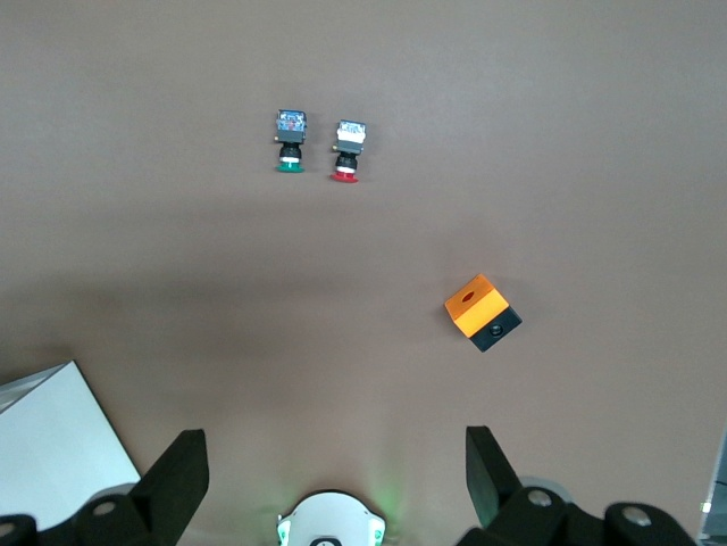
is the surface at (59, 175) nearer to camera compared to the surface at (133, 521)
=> No.
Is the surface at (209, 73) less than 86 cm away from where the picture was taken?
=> Yes.
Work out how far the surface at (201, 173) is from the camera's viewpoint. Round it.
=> Approximately 61 cm.
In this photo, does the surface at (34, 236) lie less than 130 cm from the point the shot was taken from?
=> Yes.
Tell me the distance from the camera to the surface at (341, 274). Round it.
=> Approximately 66 cm.
